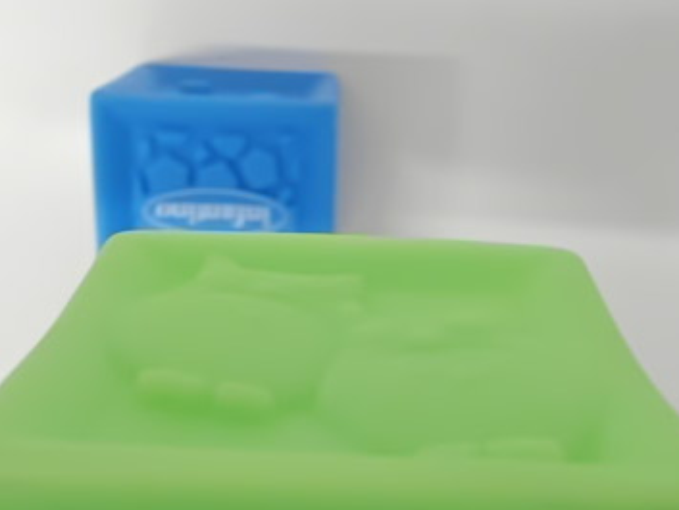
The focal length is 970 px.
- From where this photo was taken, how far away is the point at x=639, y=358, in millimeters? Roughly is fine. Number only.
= 280
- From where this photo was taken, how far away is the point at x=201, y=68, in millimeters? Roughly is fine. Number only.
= 256
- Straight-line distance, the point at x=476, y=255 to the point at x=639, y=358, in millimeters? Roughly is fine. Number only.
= 195
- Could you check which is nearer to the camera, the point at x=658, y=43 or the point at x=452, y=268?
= point at x=452, y=268
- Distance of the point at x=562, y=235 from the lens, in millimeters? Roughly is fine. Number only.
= 270
